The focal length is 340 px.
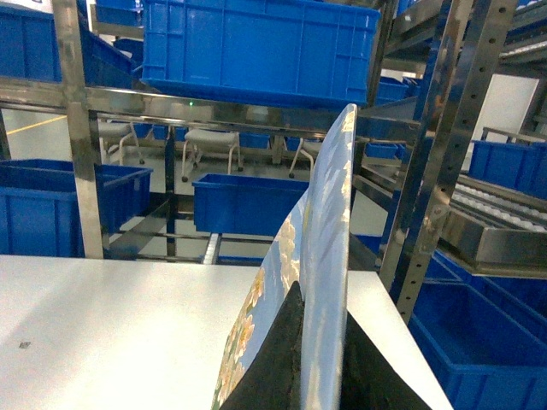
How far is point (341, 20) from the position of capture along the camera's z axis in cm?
60.6

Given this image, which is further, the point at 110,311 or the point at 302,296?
the point at 110,311

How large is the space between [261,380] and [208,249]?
3.167 ft

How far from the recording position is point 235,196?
113.5 centimetres

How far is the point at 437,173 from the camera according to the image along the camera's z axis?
0.730m

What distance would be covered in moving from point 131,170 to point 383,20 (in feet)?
3.551

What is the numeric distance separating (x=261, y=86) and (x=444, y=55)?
333 mm

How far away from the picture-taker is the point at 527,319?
1164mm

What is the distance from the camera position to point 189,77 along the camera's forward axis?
0.600 m

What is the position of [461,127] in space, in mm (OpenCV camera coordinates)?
(369, -172, 692)

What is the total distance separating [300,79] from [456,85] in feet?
1.042

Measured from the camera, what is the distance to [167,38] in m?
0.587

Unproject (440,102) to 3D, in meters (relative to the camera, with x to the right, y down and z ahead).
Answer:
(0.311, -0.212, 0.658)

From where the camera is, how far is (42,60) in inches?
32.83

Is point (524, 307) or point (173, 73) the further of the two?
point (524, 307)

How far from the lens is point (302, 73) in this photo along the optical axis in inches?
24.31

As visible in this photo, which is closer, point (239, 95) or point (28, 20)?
point (239, 95)
